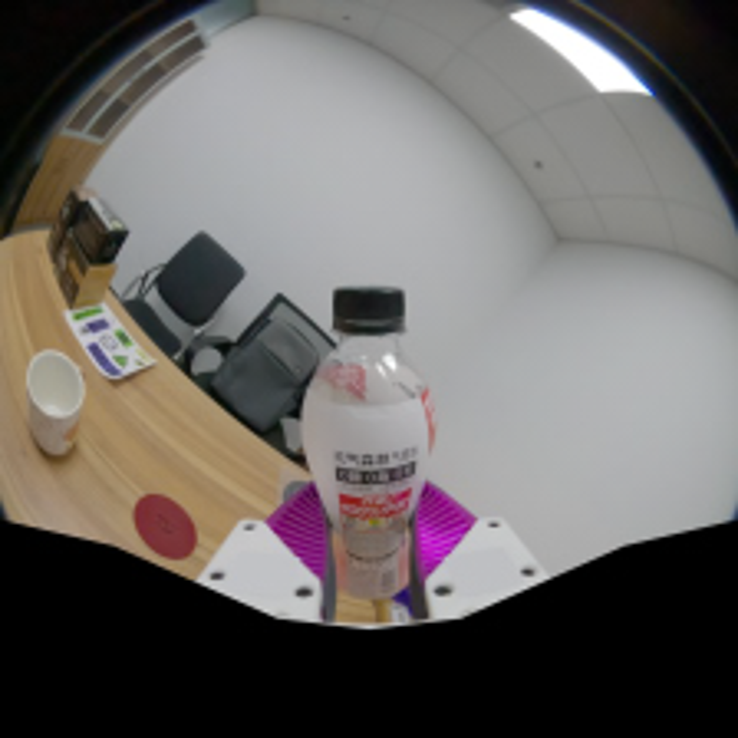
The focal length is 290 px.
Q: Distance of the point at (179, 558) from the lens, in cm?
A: 21.7 centimetres
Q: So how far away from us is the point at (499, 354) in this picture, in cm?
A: 152.2 centimetres
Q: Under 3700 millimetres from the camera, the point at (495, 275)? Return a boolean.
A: true
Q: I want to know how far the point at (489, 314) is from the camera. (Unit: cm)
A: 177.4 centimetres
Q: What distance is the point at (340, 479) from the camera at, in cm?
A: 9.7 centimetres
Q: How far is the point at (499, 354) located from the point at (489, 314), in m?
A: 0.377 metres
